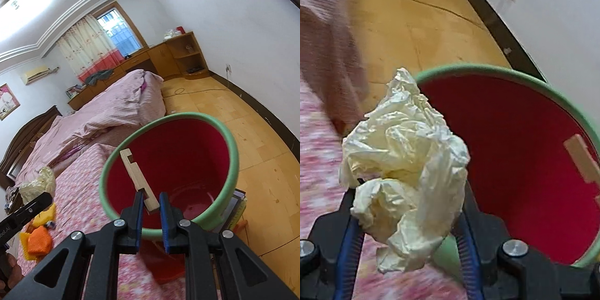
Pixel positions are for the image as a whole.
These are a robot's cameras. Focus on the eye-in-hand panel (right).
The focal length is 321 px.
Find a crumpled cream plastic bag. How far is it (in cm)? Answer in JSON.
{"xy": [405, 179], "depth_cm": 10.2}
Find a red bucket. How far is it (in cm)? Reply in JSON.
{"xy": [513, 179], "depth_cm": 41.4}
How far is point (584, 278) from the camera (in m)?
0.064
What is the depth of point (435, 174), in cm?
9.4
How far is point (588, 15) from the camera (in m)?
1.033
